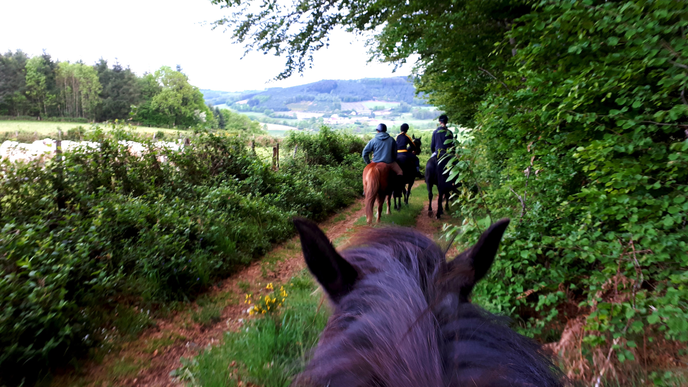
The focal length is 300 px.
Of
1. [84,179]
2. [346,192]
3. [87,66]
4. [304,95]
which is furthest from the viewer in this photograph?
[304,95]

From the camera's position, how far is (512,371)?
782 millimetres

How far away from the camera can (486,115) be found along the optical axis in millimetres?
4012

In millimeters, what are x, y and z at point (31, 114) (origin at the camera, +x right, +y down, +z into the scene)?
(-12842, -3259, 12492)

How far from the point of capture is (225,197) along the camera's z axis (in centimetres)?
686

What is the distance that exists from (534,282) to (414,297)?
9.20 ft

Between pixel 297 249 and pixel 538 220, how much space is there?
446cm

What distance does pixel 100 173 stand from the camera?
5.37 m

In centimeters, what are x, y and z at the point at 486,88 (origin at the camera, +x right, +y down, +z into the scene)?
(244, -180, 521)

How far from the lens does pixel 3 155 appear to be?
16.7 feet

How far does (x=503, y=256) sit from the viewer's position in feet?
10.6

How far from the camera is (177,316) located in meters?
3.97

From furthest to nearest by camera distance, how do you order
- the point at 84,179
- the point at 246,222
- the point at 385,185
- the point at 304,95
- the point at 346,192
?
1. the point at 304,95
2. the point at 346,192
3. the point at 385,185
4. the point at 246,222
5. the point at 84,179

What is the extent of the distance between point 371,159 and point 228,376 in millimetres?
6253

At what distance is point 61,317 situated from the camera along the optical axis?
2986mm

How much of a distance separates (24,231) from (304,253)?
4.38 metres

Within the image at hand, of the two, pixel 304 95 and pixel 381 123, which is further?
pixel 304 95

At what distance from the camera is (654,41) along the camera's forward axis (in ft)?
7.19

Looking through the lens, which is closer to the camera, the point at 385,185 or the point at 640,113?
the point at 640,113

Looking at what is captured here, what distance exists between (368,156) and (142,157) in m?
5.22

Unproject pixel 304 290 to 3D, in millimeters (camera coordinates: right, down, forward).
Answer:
(-597, 1446, 4551)

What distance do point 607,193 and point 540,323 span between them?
1.32m

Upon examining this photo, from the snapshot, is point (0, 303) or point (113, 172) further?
point (113, 172)
